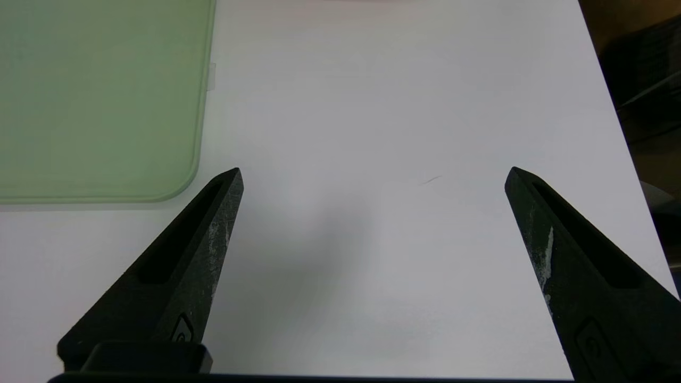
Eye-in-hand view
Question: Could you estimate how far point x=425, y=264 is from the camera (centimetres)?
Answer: Approx. 27.7 centimetres

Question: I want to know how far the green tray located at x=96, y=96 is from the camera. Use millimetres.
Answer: Approx. 301 millimetres

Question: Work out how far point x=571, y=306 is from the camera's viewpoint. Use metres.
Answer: Approx. 0.081 metres

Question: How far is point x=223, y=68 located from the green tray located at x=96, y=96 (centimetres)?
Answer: Approx. 11.2 centimetres

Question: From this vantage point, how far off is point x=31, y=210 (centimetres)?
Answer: Approx. 26.6 centimetres

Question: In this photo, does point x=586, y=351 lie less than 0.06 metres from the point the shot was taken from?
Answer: No

